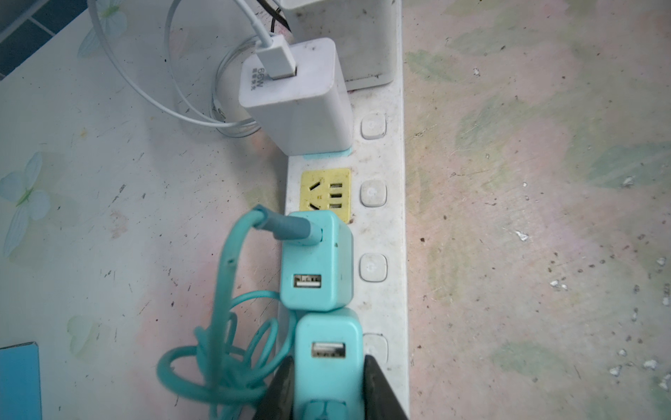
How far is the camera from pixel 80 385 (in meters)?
0.189

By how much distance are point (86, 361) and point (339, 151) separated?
27.5 cm

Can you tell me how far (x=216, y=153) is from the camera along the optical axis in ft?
0.692

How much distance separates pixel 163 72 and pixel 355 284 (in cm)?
28.3

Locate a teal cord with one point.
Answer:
[220, 290]

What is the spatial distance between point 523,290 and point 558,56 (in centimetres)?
14.5

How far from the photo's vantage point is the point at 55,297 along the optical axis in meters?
0.216

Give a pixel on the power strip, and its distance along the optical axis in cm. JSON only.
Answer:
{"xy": [390, 226], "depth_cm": 13.0}

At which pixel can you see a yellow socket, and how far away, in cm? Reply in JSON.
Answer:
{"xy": [325, 189], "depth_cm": 14.3}

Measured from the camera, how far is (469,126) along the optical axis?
0.552ft

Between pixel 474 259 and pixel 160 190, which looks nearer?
pixel 474 259

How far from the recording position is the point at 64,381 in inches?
7.62

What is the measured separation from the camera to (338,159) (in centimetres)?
14.6

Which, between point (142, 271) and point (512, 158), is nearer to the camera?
point (512, 158)

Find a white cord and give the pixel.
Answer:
(263, 33)

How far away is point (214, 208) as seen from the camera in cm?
19.9

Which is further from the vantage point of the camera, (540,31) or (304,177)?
(540,31)

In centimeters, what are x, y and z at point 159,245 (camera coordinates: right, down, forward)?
(-15.6, 3.0, 20.3)

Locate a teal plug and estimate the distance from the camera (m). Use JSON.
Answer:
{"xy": [329, 346], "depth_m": 0.076}

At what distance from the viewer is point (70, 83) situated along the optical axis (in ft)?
0.927

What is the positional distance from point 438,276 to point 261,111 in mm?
136

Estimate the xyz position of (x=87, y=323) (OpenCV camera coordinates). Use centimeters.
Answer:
(-22.5, 9.5, 20.2)
